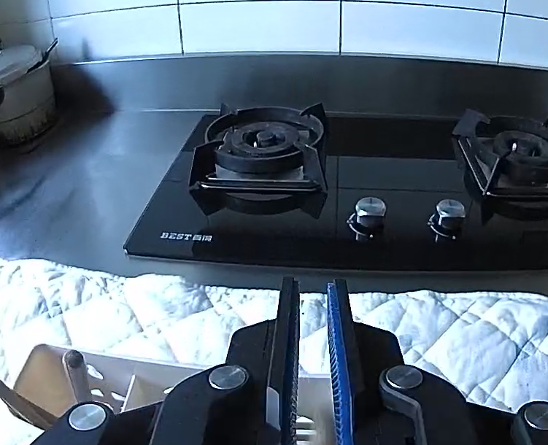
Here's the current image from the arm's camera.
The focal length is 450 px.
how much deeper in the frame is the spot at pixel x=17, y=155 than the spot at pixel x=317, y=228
8.5 inches.
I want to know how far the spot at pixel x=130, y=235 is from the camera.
23.5 inches.
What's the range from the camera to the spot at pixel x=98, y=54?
35.9 inches.
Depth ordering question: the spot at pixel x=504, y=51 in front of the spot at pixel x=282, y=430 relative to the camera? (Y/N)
N.
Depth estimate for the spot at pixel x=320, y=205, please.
25.1 inches.
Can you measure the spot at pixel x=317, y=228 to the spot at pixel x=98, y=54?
26.5 inches.
